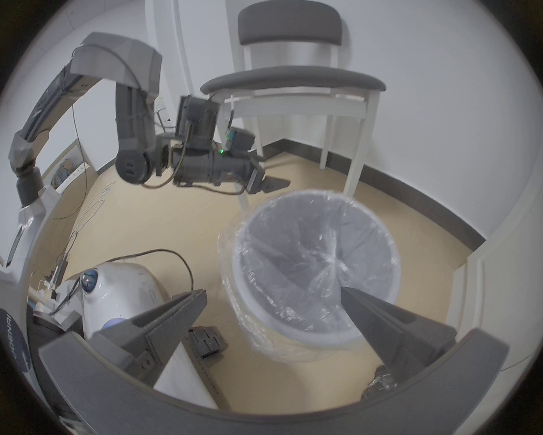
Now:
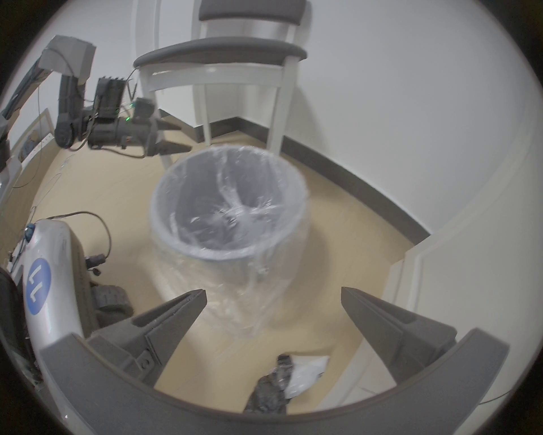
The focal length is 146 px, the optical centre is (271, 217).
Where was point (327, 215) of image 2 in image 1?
[395, 230]
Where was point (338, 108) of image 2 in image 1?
[392, 124]
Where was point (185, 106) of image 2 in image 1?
hidden
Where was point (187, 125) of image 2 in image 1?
hidden
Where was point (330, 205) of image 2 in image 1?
[396, 220]
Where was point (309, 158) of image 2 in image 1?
[366, 175]
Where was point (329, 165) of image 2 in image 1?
[387, 180]
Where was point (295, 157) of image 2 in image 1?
hidden
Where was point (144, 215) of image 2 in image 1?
[216, 245]
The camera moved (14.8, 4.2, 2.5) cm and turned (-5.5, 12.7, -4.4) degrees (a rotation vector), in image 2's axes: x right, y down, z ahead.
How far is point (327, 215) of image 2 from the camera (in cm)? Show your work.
Same point in image 1: (395, 230)
Lens distortion: too large to triangulate
Estimated depth ≈ 51.9 cm
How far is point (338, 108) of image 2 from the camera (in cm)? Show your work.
Same point in image 1: (392, 124)
Lens distortion: too large to triangulate
Estimated depth ≈ 44.3 cm
